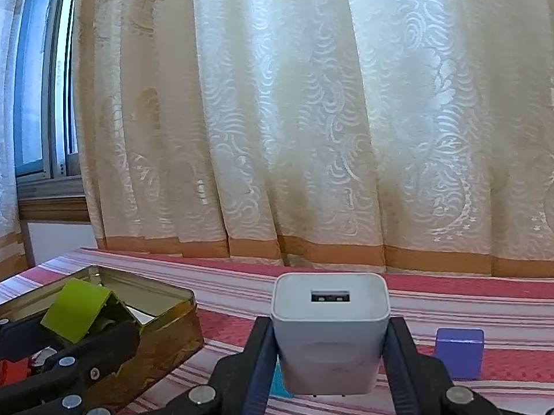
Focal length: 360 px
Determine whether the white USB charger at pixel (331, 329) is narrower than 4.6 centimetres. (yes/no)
Yes
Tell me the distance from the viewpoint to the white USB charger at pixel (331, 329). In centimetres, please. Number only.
10.7
